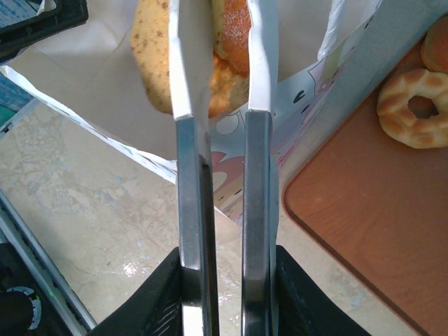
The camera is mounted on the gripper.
1. Where's the brown board at (369,197) relative to the claw, left or right?
Right
2. Which way and how far, horizontally and vertically, to line the fingers up with the paper bag at (81,70)? Use centimetres.
Left 8.2 cm; up 5.0 cm
3. To get my fingers lined up with the round bun at (435,48), which way and how far do I move sideways? Use centimetres.
Right 26.5 cm
4. gripper pushed 15 cm where it points... still short of the paper bag at (81,70)?
No
5. Say whether I should move up or down, in my camera's view, to point at the round bun at (435,48).
Up
